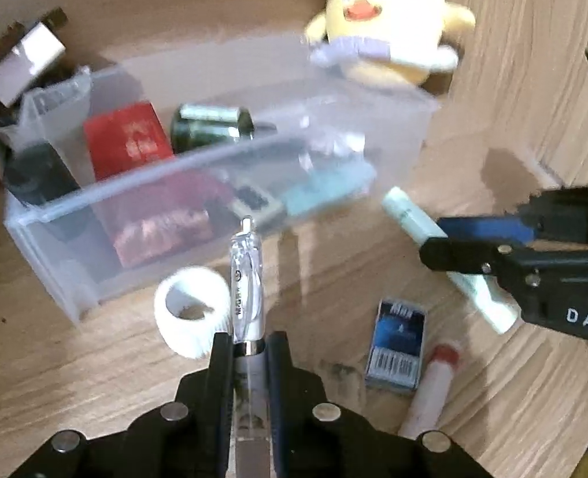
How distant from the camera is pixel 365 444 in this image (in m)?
0.063

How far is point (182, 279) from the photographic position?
16.4 cm

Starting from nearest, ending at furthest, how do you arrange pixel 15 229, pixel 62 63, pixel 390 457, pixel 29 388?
pixel 390 457, pixel 15 229, pixel 29 388, pixel 62 63

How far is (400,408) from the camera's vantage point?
0.152 metres

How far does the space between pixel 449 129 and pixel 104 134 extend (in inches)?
13.34

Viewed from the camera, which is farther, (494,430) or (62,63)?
(62,63)

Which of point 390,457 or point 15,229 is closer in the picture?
point 390,457

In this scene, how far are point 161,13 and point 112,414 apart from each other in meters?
0.377

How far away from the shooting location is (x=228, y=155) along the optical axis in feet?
0.502

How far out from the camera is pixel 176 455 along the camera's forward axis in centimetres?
6.2

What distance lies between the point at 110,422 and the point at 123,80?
23.9 cm

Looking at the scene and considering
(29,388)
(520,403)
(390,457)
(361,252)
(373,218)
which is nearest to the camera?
(390,457)

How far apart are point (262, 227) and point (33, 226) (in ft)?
0.418

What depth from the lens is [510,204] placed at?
0.274 meters

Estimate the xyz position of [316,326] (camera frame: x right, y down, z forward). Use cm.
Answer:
(1.2, 4.5, 18.0)

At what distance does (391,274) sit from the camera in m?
0.209

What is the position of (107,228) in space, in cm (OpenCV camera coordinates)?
(-8.1, -0.5, 14.0)

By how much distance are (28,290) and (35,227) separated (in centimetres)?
9.0

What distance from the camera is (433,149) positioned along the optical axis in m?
0.318

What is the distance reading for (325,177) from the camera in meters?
0.208

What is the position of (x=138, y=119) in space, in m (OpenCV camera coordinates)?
(-0.110, -0.088, 0.229)
